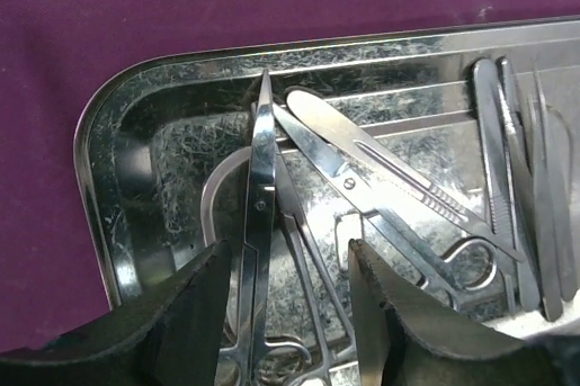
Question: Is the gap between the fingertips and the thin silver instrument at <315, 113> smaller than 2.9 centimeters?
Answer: no

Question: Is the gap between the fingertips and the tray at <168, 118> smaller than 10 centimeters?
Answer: yes

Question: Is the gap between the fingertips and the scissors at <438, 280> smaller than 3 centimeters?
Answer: no

